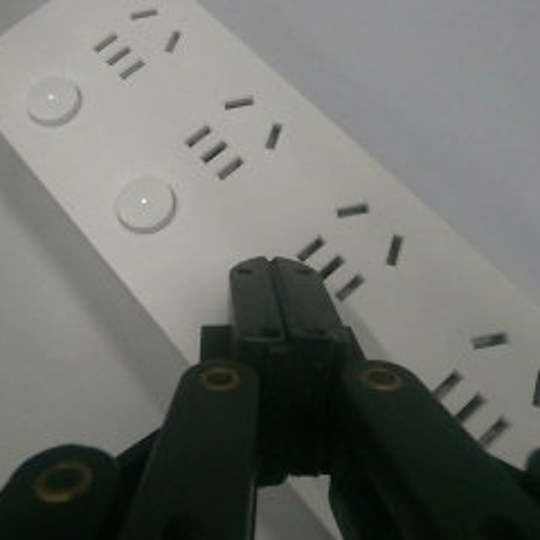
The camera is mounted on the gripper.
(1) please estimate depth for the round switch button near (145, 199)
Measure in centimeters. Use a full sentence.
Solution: The round switch button near (145, 199) has a depth from the camera of 12.2 centimeters.
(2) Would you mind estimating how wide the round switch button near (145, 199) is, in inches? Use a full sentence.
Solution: The round switch button near (145, 199) is roughly 0.6 inches across.
